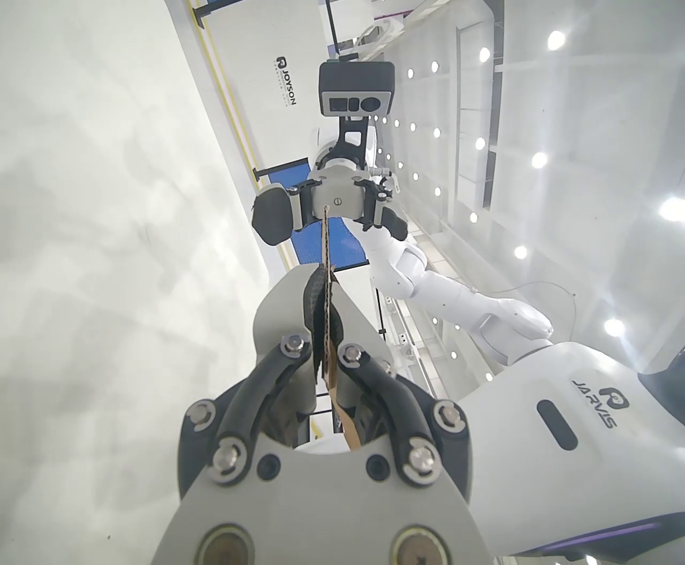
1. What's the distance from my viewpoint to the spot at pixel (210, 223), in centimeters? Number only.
42.3
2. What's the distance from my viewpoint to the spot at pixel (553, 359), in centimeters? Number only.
38.8
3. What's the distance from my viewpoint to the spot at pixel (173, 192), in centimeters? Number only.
33.3
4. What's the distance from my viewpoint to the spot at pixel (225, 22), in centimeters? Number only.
210.0
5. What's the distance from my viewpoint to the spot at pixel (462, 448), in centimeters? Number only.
6.4
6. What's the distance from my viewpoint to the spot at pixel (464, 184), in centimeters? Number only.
512.3
